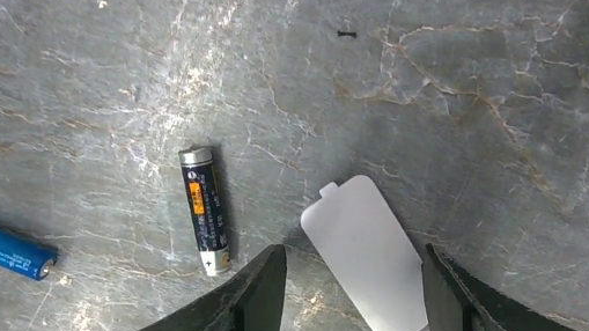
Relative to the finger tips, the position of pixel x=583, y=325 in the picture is lower.
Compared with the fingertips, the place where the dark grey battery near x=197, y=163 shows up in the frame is higher.
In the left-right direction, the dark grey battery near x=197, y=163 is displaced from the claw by 5 cm left.
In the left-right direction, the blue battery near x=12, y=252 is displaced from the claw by 11 cm left.
